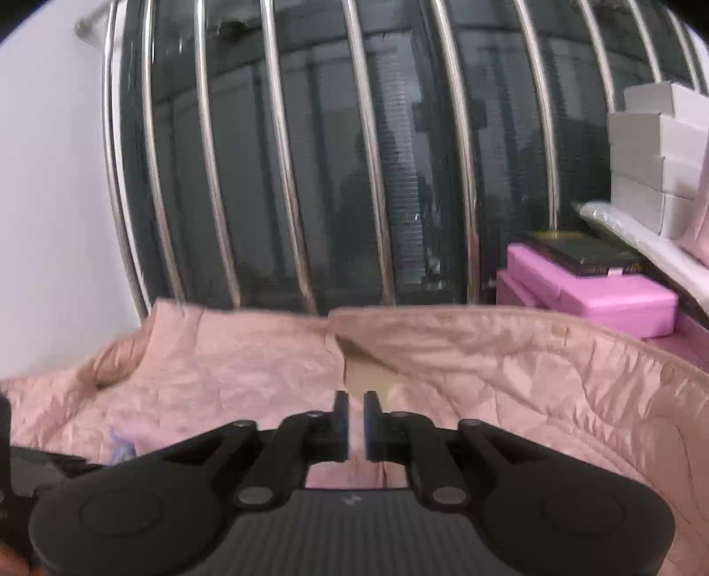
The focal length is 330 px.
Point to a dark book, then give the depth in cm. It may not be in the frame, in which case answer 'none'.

584,257, 28.2 centimetres

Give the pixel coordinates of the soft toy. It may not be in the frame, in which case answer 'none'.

none

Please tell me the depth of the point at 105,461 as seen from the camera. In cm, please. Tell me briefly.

Depth: 27.7 centimetres.

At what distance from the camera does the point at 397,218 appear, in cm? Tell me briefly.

Around 54.8 centimetres.

